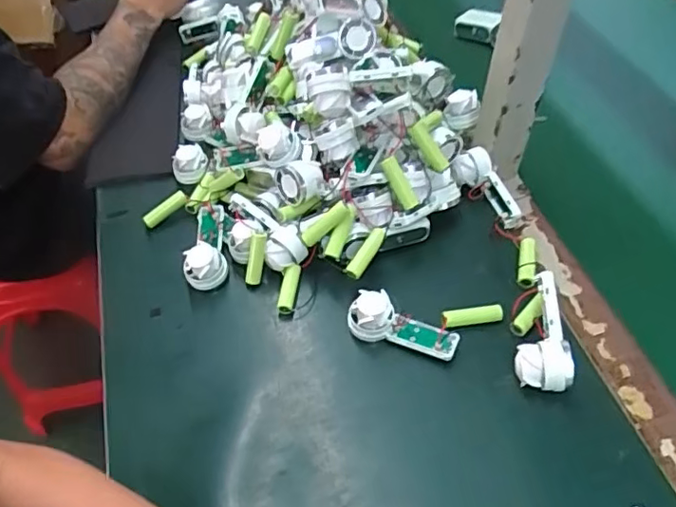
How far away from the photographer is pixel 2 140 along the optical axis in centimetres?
64.2

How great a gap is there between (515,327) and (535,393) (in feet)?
0.196

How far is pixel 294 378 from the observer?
47.9cm

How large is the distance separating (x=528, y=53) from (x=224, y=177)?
0.306 m

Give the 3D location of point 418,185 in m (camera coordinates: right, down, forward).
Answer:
(0.073, -0.062, 0.542)

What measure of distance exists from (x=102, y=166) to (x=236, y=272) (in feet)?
0.920

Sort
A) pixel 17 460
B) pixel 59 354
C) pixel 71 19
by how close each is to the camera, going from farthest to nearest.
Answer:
pixel 59 354, pixel 71 19, pixel 17 460

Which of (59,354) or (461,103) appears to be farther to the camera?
(59,354)

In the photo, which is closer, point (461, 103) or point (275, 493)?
point (275, 493)

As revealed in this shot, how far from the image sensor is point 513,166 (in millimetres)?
624

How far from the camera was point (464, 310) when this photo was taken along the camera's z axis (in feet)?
1.673

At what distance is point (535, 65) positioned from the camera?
20.90 inches

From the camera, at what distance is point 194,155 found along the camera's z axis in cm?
63.9

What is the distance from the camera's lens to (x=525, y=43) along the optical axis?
513mm

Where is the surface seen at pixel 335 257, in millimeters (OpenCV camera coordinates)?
(-3, 4, 525)

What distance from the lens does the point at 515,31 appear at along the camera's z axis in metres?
0.508

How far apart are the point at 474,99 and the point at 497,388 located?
322mm

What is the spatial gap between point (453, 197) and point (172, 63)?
0.479 m

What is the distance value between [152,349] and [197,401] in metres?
0.078

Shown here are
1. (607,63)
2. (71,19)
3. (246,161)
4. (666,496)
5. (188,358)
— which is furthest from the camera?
(71,19)

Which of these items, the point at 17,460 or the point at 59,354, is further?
the point at 59,354

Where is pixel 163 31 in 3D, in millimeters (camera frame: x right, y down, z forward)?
(-255, -322, 832)

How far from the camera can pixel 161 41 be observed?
828 millimetres
